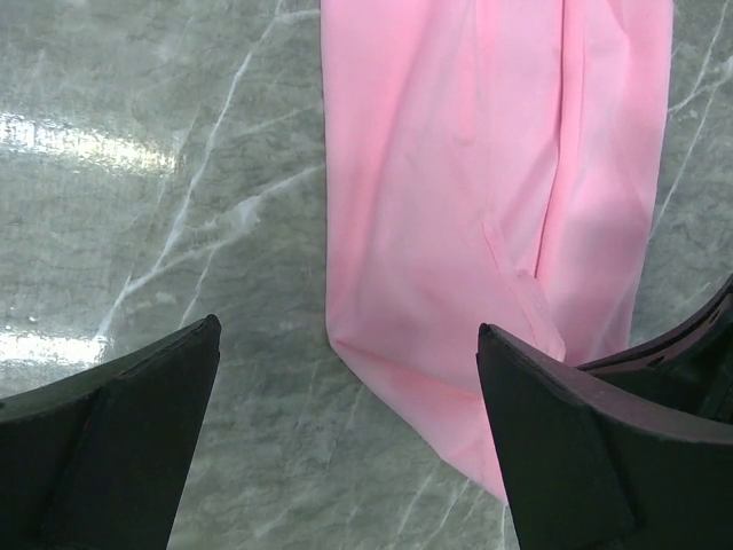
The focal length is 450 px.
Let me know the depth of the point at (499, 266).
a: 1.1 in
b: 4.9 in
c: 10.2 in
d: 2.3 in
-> c
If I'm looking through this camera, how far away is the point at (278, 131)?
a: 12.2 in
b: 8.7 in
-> b
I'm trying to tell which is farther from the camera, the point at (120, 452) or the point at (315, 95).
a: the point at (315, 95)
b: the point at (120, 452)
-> a
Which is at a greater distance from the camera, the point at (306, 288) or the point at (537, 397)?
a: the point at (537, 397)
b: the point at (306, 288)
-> b
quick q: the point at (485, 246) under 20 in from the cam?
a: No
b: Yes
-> b
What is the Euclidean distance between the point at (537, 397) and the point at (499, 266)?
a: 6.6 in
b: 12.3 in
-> a
